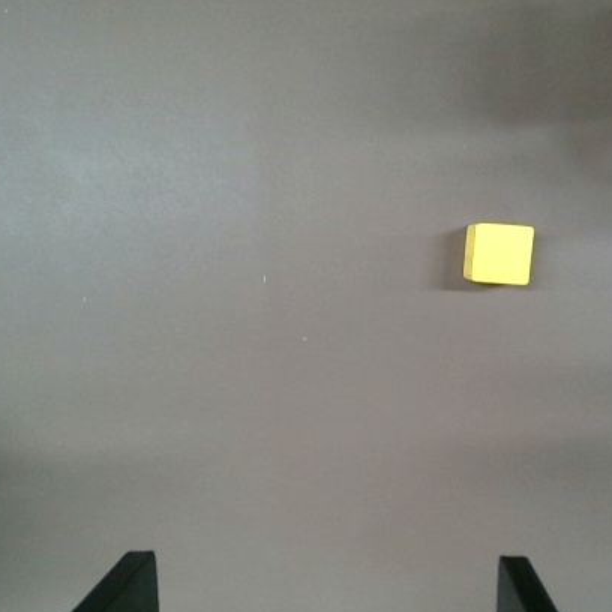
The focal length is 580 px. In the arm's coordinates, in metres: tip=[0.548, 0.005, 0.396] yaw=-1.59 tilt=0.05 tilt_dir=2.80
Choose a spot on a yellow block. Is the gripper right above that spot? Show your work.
Yellow block: pixel (495, 248)
Going straight down, the gripper lands at: (362, 354)
Error right in the picture ~ 0.115 m
Error up in the picture ~ 0.098 m
Picture right, in the arm's axes = (cos(yaw), sin(yaw)) = (cos(-1.59), sin(-1.59)) = (-0.019, -1.000)
Picture up, in the arm's axes = (-sin(yaw), cos(yaw)) = (1.000, -0.019)
Move = error right * picture right + error up * picture up = 0.115 * (-0.019, -1.000) + 0.098 * (1.000, -0.019) = (0.096, -0.117) m
Goal = tip + move = (0.548, 0.005) + (0.096, -0.117) = (0.644, -0.112) m
Length of the move = sqrt(0.096**2 + (-0.117)**2) = 0.151 m
Lined up (within 0.02 m)? 0.151 >= 0.02, so no
